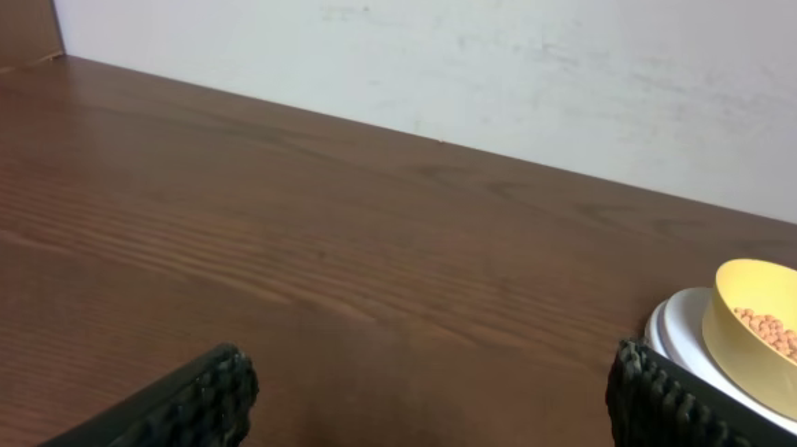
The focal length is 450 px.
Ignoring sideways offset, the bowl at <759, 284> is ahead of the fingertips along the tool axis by 21.0 cm.
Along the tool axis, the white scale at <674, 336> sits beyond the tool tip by 17.8 cm.
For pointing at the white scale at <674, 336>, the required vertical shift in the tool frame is down.
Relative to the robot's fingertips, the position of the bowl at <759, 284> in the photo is higher.
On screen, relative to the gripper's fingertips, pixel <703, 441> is lower.
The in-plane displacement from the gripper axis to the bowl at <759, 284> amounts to 24.8 cm right and 12.4 cm down.
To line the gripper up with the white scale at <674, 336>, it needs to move 17.2 cm right.
